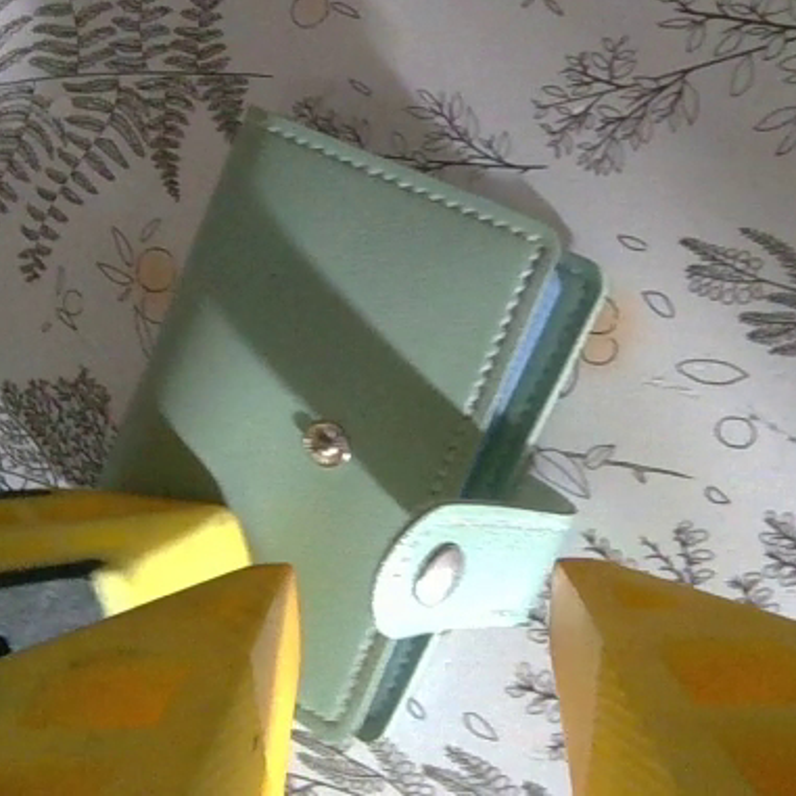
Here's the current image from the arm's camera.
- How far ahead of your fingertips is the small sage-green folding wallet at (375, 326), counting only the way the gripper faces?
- Around 6.0 centimetres.
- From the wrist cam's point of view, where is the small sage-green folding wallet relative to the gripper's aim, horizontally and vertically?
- 0.8 centimetres left, 0.5 centimetres up.
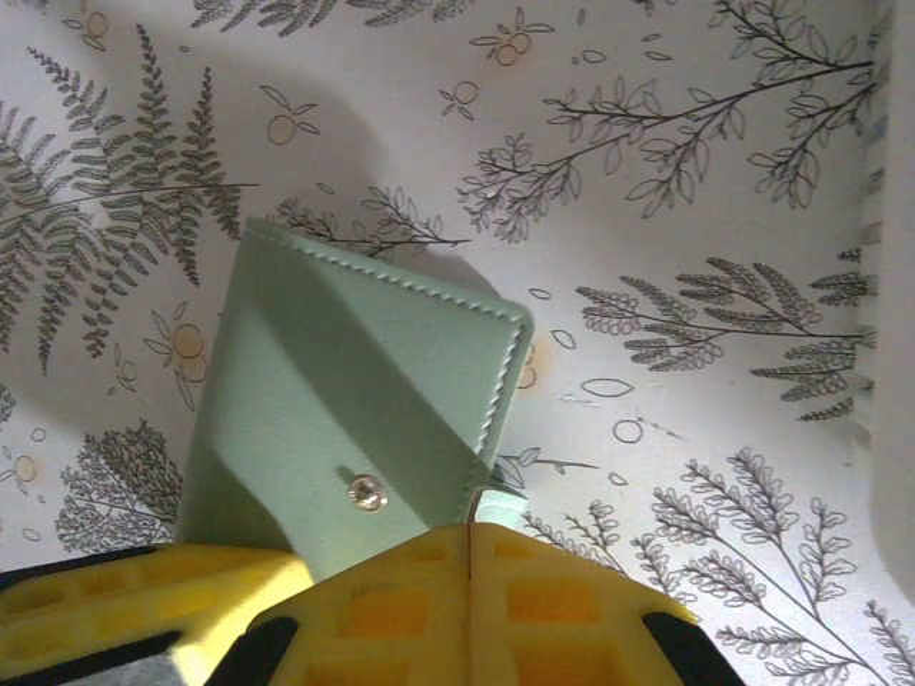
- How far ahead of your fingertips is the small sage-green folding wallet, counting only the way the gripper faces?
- Around 4.4 centimetres.
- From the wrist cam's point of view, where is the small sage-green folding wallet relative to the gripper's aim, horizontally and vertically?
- 2.5 centimetres left, 1.2 centimetres up.
